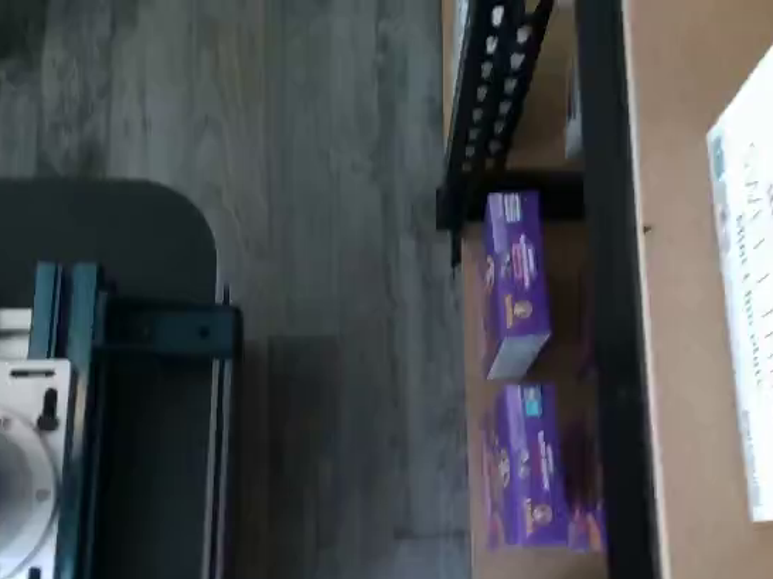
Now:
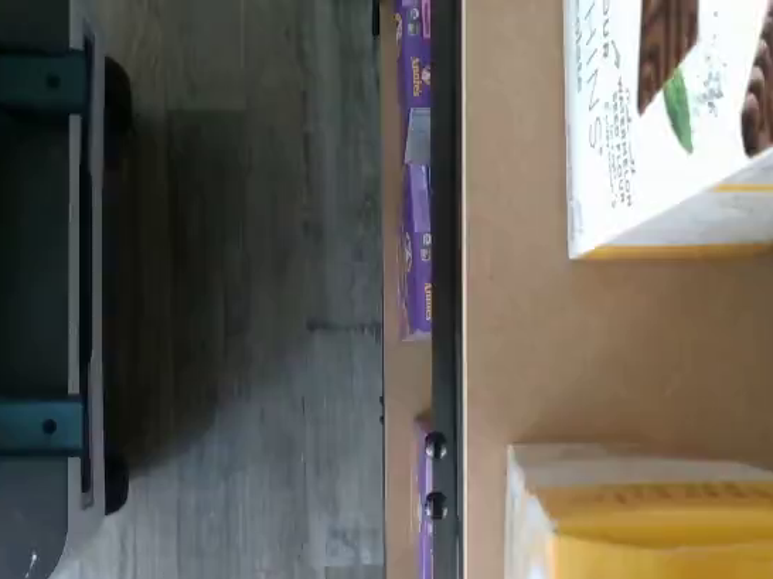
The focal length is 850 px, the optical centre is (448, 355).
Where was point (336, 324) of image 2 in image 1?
[421, 533]
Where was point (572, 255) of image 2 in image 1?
[754, 520]
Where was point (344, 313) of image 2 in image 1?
[429, 522]
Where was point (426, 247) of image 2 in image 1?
[524, 463]
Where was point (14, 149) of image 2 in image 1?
[160, 389]
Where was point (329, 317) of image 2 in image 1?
[414, 527]
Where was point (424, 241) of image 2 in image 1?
[521, 458]
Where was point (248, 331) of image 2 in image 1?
[338, 543]
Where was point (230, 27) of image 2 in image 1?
[325, 265]
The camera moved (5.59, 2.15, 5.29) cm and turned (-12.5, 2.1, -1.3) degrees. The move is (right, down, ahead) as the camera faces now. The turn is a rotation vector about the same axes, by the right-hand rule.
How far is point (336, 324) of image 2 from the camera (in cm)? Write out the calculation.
Match in image 1: (421, 533)
Lens distortion: small
Corrected for the turn = (421, 533) rotated by (12.5, -2.1, 1.3) degrees = (389, 344)
Disparity in x = 389 - 336 = 53 px
Pixels from centre = 389 - 448 = -59 px
Depth = (focal length × move right - pixels from centre × move ahead) / disparity = (850 × 5.59 - (-59) × 5.29) / 53 = (4751.5 - (-312.11)) / 53 = 5063.61 / 53 = 95.5 cm
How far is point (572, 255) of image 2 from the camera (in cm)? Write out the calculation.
Match in image 1: (754, 520)
Lens distortion: small
Corrected for the turn = (754, 520) rotated by (12.5, -2.1, 1.3) degrees = (712, 338)
Disparity in x = 712 - 572 = 140 px
Pixels from centre = 712 - 448 = 264 px
Depth = (focal length × move right - pixels from centre × move ahead) / disparity = (850 × 5.59 - 264 × 5.29) / 140 = (4751.5 - 1396.56) / 140 = 3354.94 / 140 = 24.0 cm
